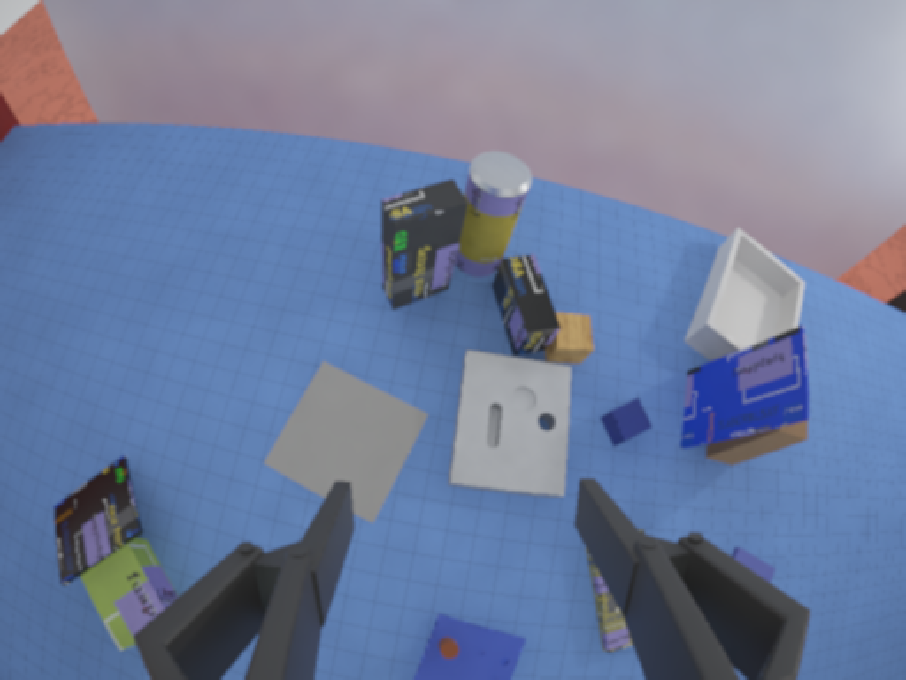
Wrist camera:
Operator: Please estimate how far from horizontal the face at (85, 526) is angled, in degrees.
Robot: 27
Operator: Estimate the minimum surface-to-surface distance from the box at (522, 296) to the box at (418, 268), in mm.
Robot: 45
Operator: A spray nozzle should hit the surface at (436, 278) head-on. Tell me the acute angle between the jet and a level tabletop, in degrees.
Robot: 0
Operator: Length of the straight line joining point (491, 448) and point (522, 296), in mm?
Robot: 137
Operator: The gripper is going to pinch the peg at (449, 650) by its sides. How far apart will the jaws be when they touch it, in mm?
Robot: 15
